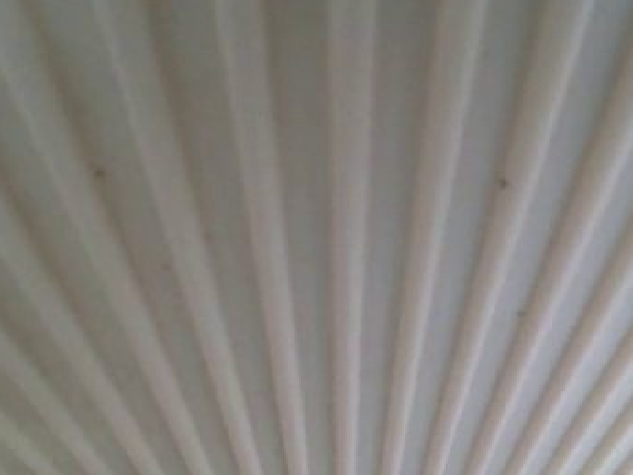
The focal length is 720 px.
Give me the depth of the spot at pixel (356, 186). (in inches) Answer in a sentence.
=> From the viewpoint of this photo, the spot at pixel (356, 186) is 2.2 in away.
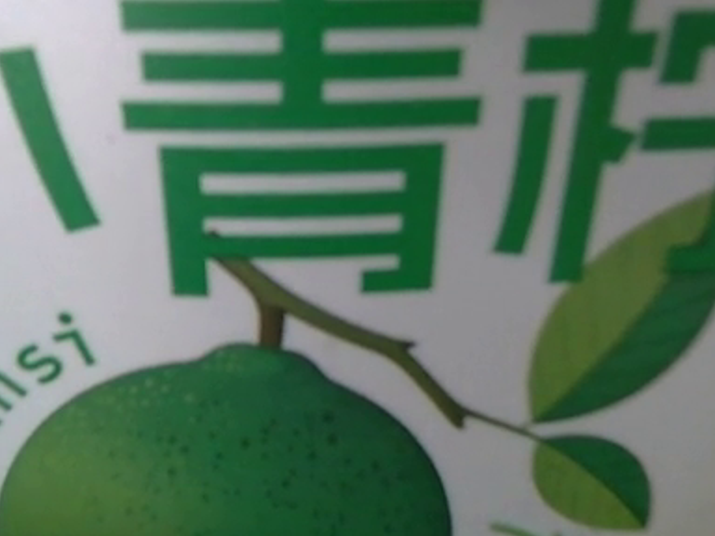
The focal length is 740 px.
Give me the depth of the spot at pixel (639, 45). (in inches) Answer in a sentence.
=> From the viewpoint of this photo, the spot at pixel (639, 45) is 1.5 in away.
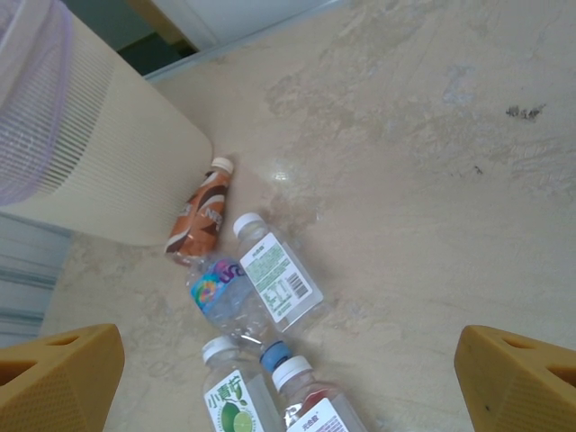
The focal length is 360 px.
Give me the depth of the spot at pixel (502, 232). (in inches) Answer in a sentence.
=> From the viewpoint of this photo, the spot at pixel (502, 232) is 13.0 in away.
